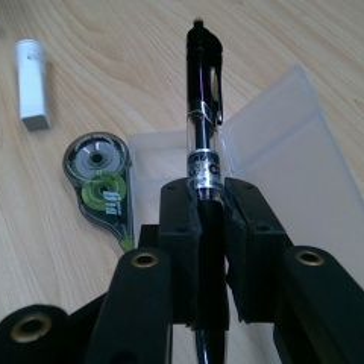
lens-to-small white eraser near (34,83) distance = 0.272 meters
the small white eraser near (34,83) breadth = 0.022 meters
